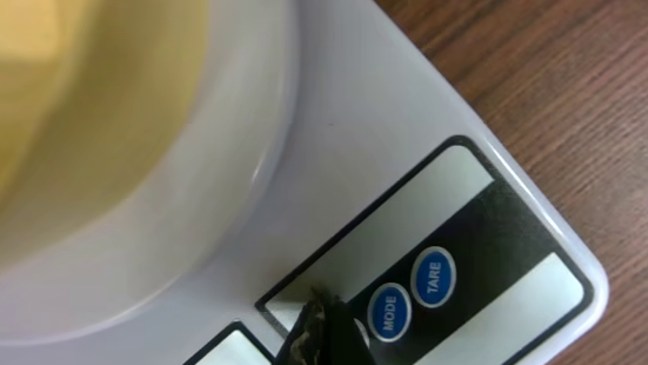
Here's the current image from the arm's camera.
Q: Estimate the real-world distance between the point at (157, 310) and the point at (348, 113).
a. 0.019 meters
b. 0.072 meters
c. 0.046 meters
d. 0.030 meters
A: b
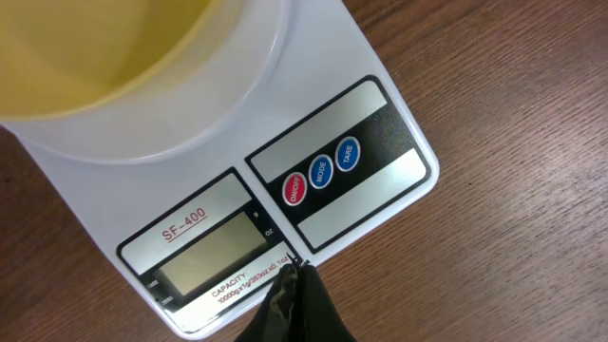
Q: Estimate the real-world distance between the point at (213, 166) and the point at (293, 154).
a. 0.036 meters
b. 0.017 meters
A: a
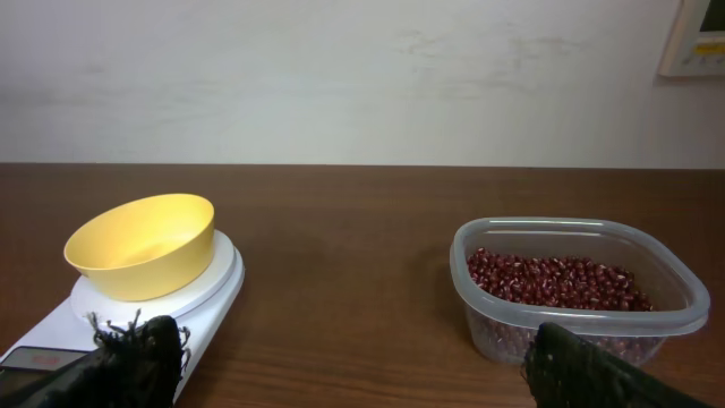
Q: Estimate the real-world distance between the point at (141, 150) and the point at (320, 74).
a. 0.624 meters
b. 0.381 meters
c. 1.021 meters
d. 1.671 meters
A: b
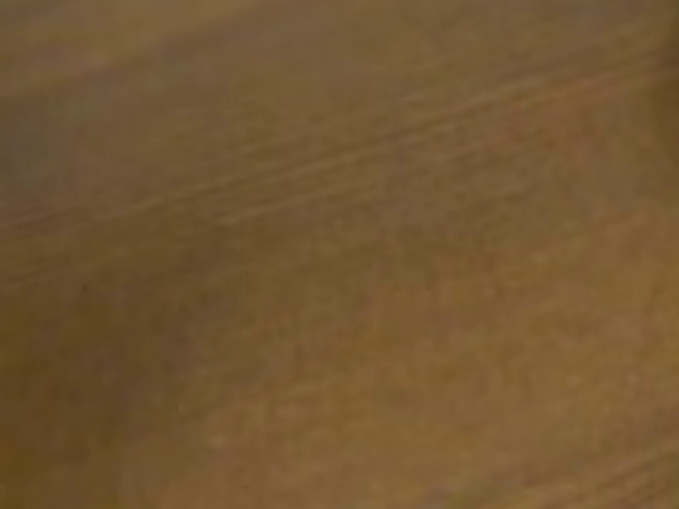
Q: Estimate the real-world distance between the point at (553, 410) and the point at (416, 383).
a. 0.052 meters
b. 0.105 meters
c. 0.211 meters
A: a
